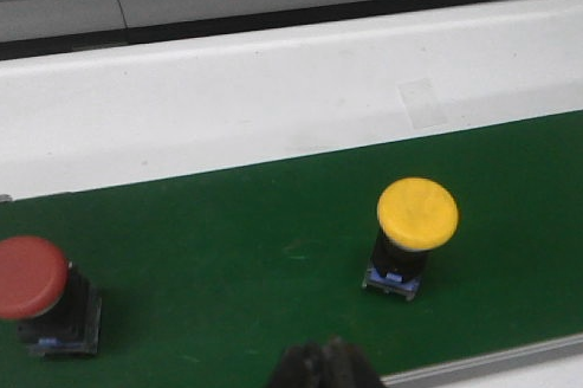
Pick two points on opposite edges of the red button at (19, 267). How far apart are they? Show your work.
Real span ≈ 3.7 cm
Endpoints: (19, 237), (19, 318)
Apparent span = 318 − 237 = 81 px
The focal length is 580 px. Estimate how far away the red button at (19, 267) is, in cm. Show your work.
Depth = focal length × real span / apparent span = 580 × 3.7 / 81 = 26.5 cm
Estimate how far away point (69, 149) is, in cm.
43.2
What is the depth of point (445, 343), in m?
0.318
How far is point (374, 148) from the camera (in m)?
0.369
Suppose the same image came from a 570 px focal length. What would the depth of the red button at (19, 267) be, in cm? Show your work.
Depth = focal length × real span / apparent span = 570 × 3.7 / 81 = 26.0 cm
